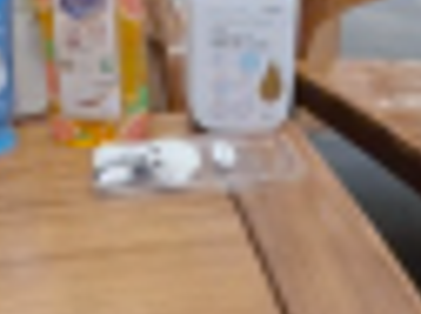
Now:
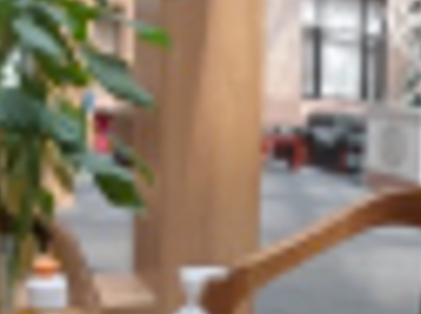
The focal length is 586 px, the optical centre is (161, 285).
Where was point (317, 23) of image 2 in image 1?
out of view
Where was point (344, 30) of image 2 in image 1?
out of view
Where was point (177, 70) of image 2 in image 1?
out of view
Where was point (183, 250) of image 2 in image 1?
out of view
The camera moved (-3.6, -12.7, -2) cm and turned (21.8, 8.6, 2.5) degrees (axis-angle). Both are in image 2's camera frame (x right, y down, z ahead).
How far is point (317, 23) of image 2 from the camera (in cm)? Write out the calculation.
Same point in image 1: out of view, so can't triangulate
Estimated depth ≈ 691.4 cm
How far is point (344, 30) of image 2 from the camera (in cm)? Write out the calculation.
Same point in image 1: out of view, so can't triangulate
Estimated depth ≈ 702.3 cm
